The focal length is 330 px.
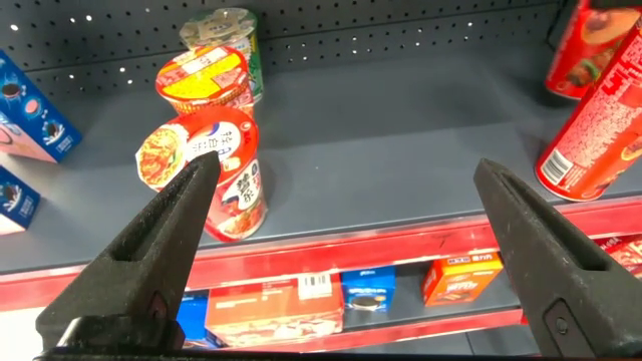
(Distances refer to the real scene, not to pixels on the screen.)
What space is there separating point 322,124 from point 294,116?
1.67 inches

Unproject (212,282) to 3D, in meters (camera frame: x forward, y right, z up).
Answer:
(0.333, -0.114, -0.100)

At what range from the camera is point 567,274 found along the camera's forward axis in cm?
8.0

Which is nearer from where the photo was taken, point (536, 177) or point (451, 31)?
point (536, 177)

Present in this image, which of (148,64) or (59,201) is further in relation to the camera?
(148,64)

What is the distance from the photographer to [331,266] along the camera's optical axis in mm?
345

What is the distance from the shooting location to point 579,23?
0.363 meters

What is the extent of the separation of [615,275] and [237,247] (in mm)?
290

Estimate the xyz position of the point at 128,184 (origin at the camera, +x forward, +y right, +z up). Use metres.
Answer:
(0.390, -0.235, 0.001)

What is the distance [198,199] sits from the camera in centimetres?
11.2

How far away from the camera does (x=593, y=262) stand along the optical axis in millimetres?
85

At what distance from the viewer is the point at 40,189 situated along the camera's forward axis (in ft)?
1.299

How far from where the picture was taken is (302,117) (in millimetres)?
443

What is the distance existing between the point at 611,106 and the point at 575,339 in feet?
0.897

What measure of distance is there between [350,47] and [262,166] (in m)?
0.239

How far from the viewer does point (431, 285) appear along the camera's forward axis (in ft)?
2.092

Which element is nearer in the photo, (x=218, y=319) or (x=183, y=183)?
(x=183, y=183)

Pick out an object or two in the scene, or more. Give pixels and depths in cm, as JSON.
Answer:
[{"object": "red instant-noodle cup", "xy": [238, 197], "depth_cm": 26.4}]
